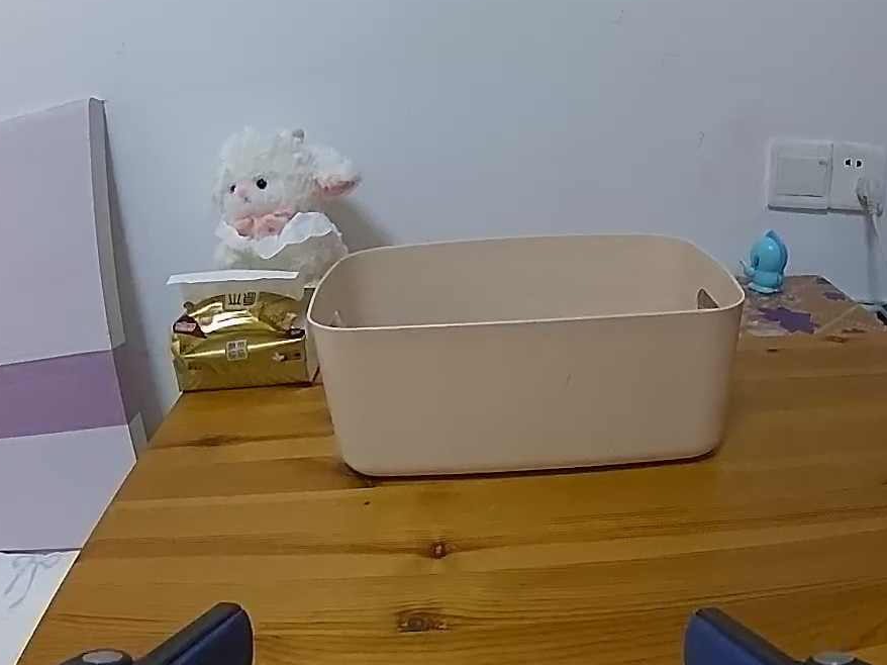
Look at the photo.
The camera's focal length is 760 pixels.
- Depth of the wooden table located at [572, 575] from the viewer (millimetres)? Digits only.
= 429
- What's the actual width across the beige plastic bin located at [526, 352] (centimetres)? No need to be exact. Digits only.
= 28
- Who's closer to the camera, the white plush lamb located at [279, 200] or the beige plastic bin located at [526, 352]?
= beige plastic bin
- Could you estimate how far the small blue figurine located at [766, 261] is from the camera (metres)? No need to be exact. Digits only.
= 0.82
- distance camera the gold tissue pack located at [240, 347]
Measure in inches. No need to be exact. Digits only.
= 26
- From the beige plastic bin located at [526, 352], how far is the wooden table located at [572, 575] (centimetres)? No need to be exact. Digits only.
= 14
